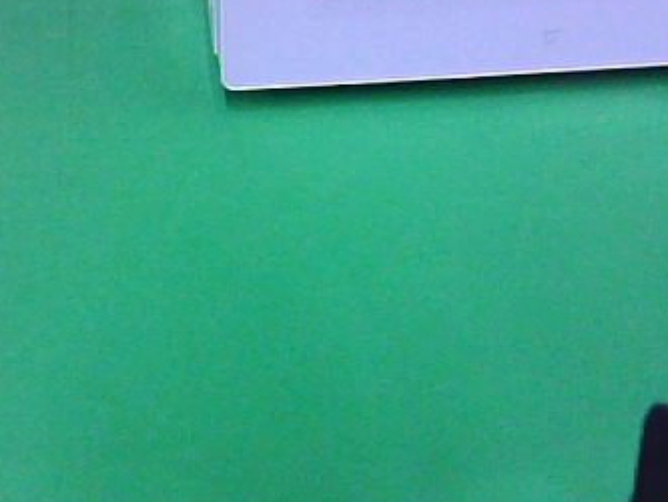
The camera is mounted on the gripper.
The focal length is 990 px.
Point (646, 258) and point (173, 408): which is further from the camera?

Point (646, 258).

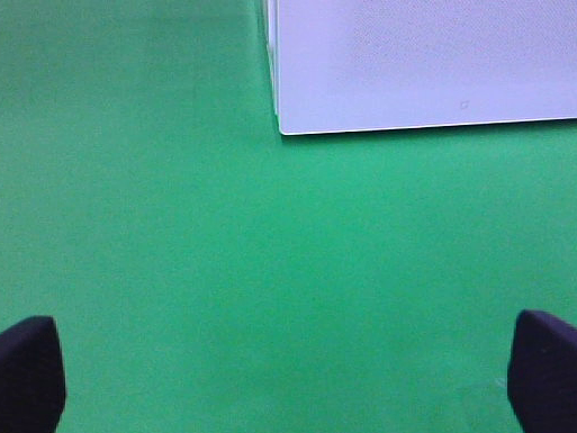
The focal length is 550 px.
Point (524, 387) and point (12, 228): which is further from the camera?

Point (12, 228).

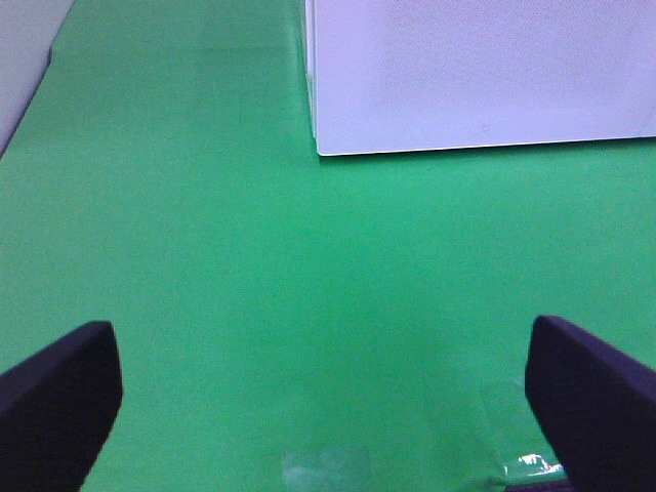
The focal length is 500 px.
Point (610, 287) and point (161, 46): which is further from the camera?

Point (161, 46).

